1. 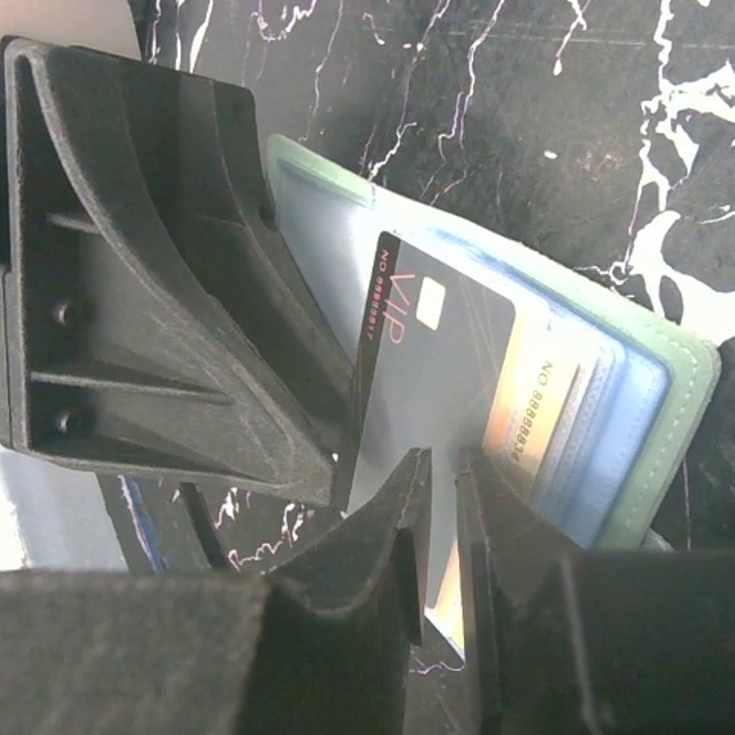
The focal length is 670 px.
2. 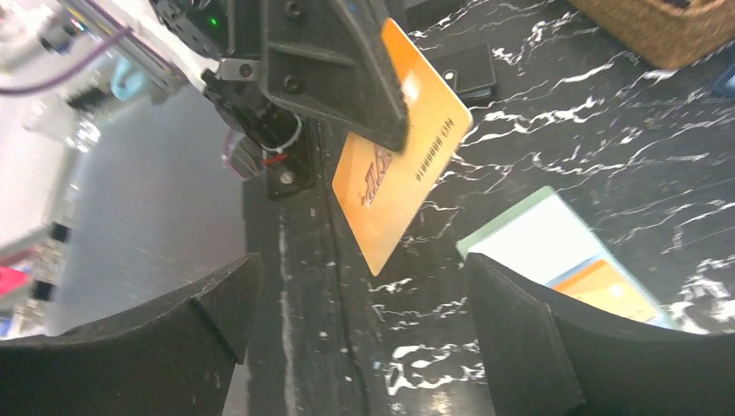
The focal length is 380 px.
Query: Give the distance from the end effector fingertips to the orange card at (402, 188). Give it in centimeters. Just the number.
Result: 3.6
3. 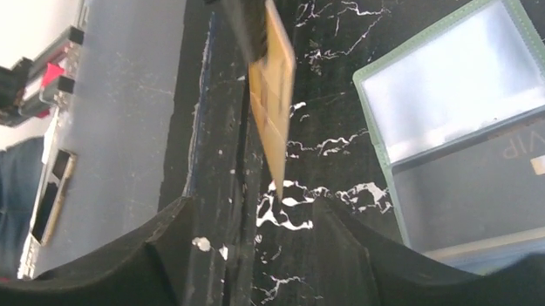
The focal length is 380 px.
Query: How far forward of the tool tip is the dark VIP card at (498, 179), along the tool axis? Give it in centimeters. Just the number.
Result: 3.1
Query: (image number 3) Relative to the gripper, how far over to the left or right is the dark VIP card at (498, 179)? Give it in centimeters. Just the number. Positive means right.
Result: +12.5
